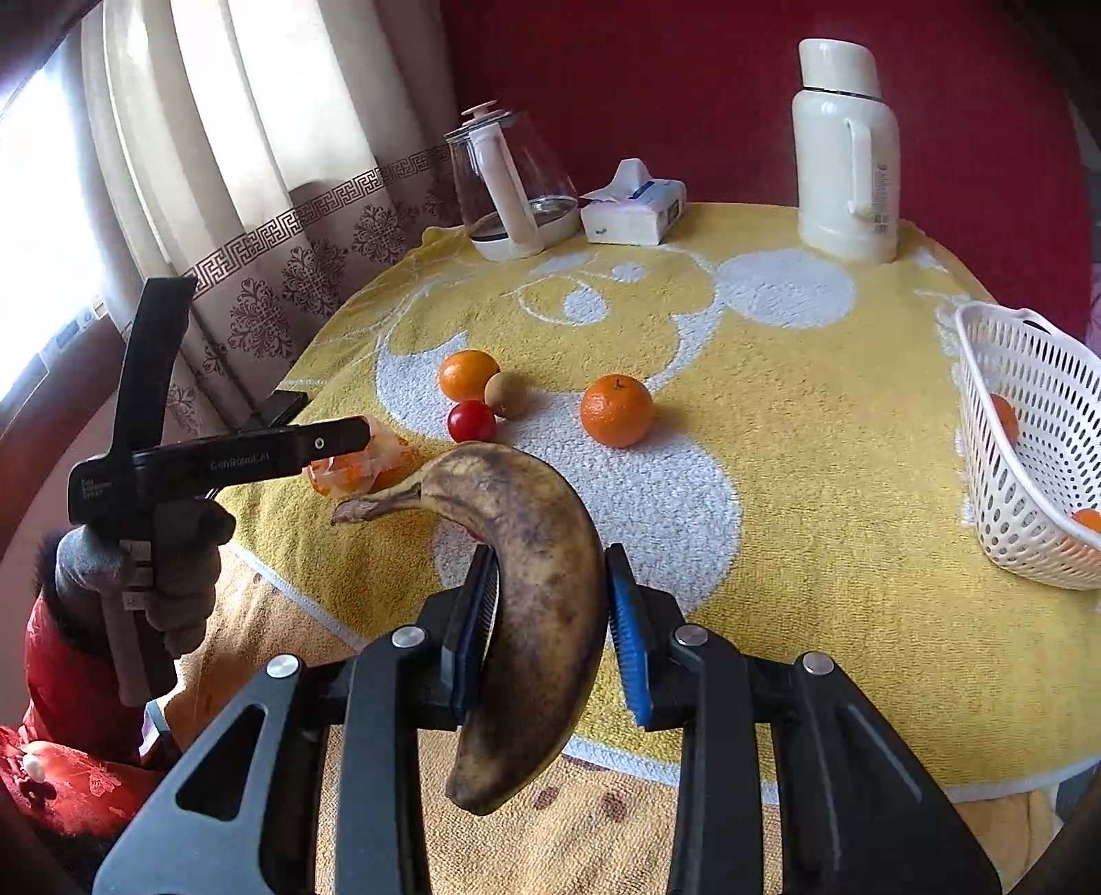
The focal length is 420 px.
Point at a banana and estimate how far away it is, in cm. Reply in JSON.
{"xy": [544, 650], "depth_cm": 8.7}
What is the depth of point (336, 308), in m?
0.677
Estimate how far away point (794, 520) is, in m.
0.169
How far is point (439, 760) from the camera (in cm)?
13.4
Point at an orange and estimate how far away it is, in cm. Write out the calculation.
Location: (617, 405)
Edges: (584, 394), (650, 427)
Span in the image = √((650 - 584)² + (427 - 394)²) = 74 px
Real span ≈ 3.8 cm
Distance = focal length × real span / span in the image = 420 × 3.8 / 74 = 21.6 cm
